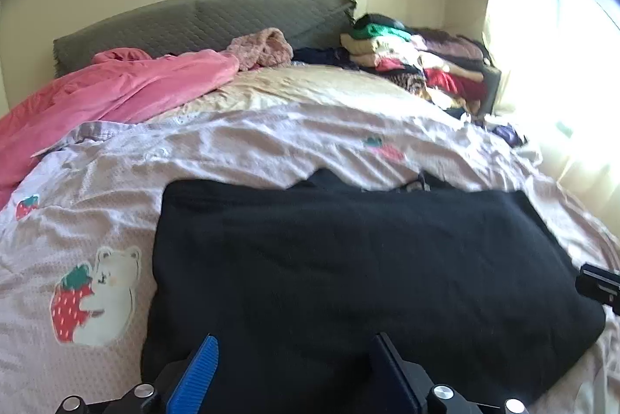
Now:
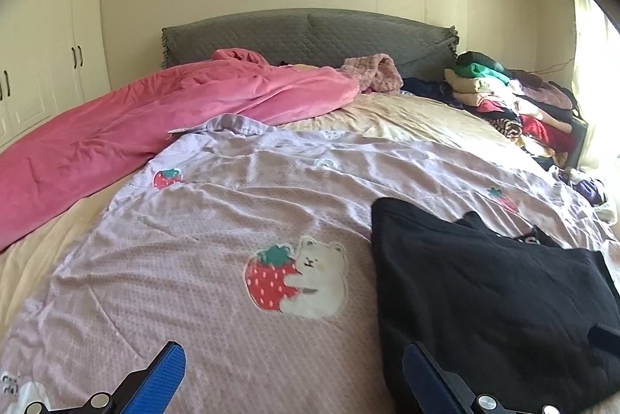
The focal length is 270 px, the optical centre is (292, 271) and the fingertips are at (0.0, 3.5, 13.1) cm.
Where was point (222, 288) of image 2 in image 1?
[35, 324]
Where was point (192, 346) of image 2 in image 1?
[17, 389]
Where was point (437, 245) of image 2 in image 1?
[243, 226]
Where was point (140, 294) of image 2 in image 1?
out of view
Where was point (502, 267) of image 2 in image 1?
[350, 235]
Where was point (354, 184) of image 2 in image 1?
[176, 170]
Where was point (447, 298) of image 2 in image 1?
[241, 297]
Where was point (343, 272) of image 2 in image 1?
[133, 283]
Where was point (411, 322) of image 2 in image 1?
[169, 339]
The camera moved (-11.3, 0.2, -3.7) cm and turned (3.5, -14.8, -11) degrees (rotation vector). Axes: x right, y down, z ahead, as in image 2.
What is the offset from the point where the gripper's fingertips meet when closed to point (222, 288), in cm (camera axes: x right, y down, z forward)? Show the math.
Same point in image 1: (35, 324)
Lens distortion: too large to triangulate
Estimated depth ≈ 22.4 cm
Right of the camera = (x - centre x) * depth / focal length = (222 - 292) * 22.4 / 270 = -5.8 cm
Down from the camera = (y - centre y) * depth / focal length = (288 - 271) * 22.4 / 270 = 1.4 cm
From the fingertips = (right, down, depth) - fingertips = (-5.8, 1.4, 22.4) - (0.0, 3.5, 13.1) = (-5.8, -2.1, 9.3) cm
Between the fingers? no
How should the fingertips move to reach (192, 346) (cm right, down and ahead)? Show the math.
Same point in image 1: (17, 389)
Lens distortion: too large to triangulate
Estimated depth ≈ 18.7 cm
Right of the camera ≈ -7.5 cm
Down from the camera ≈ 5.6 cm
From the fingertips = (right, down, depth) - fingertips = (-7.5, 5.6, 18.7) - (0.0, 3.5, 13.1) = (-7.5, 2.1, 5.6) cm
Between the fingers? no
